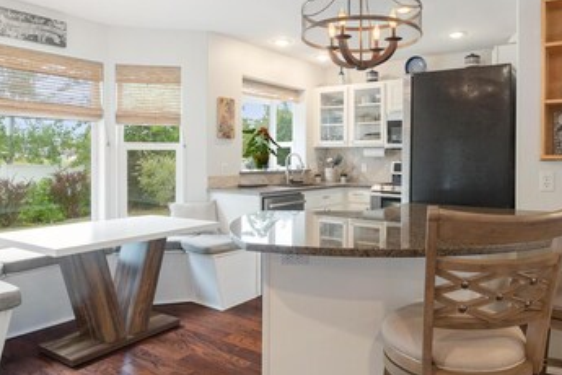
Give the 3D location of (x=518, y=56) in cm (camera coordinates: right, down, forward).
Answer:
(142, -78, 250)

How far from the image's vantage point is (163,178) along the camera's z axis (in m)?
4.38

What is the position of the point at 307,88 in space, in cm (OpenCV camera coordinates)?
(35, -126, 552)

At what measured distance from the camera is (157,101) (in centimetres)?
423

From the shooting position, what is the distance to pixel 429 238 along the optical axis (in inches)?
46.7

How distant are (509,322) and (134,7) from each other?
11.5 feet

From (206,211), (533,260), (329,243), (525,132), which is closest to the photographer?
(533,260)

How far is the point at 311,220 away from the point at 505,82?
1.55 m

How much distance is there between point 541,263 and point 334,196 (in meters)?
3.75

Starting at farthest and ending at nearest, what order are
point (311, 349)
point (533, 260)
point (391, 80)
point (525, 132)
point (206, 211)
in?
point (391, 80)
point (206, 211)
point (525, 132)
point (311, 349)
point (533, 260)

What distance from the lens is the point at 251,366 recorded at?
2735 mm

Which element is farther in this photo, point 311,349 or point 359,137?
point 359,137

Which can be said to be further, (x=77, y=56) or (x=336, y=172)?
(x=336, y=172)

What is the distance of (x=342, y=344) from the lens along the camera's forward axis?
187 cm

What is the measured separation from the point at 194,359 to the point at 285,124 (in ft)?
11.0

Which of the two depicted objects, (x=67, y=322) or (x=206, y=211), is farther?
(x=206, y=211)

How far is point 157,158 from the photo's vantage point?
4339 millimetres

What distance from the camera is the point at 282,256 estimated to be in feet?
6.02

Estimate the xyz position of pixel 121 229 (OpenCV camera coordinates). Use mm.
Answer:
(-1067, 269, 3081)

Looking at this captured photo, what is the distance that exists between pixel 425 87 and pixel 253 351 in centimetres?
209

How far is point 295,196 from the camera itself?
4.42 metres

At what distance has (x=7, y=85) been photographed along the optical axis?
3.47 metres

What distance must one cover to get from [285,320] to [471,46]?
400cm
